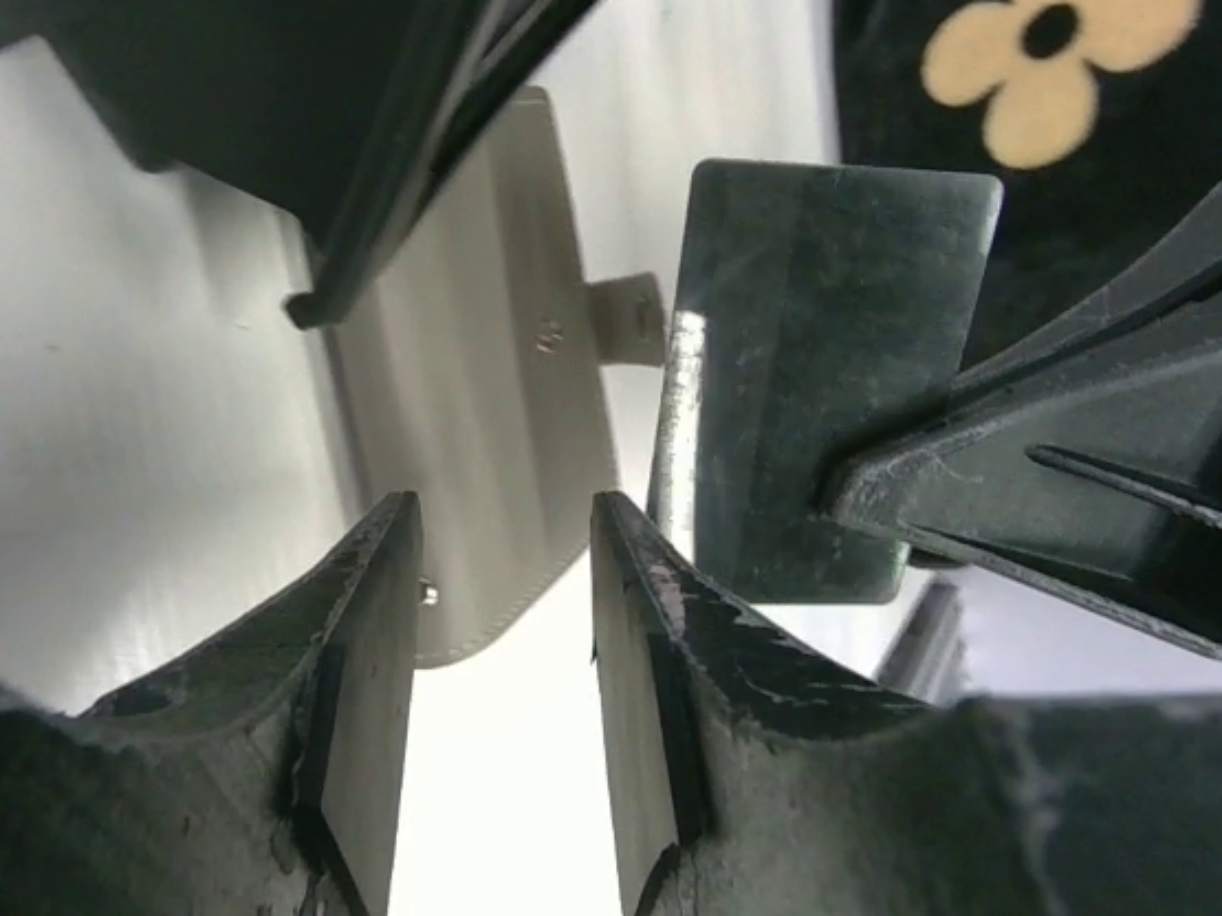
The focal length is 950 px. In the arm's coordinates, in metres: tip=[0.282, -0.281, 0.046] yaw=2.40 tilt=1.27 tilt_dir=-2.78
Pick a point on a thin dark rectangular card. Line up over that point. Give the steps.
Thin dark rectangular card: pixel (824, 346)
Spot straight below the gripper: (323, 514)
Error right in the image ≈ 0.041 m
Error up in the image ≈ 0.028 m
Image right, in the arm's axes = (cos(yaw), sin(yaw)) = (cos(2.40), sin(2.40)) = (-0.737, 0.675)
Image up, in the arm's axes = (-sin(yaw), cos(yaw)) = (-0.675, -0.737)
Move = error right × image right + error up × image up = 0.041 × (-0.737, 0.675) + 0.028 × (-0.675, -0.737) = (-0.049, 0.007) m
New position = tip + move = (0.282, -0.281) + (-0.049, 0.007) = (0.233, -0.274) m
Length of the move = √((-0.049)² + 0.007²) = 0.049 m
Already lined up (within 0.02 m)? 0.049 ≥ 0.02, so no
